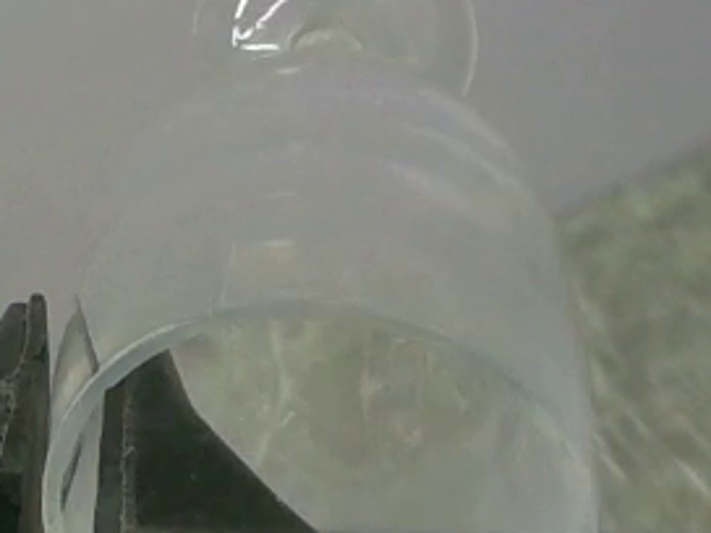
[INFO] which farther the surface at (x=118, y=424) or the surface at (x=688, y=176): the surface at (x=688, y=176)
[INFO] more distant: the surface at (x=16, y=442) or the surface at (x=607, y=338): the surface at (x=607, y=338)
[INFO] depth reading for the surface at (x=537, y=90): 24.5in
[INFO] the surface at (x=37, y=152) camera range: 21.6in
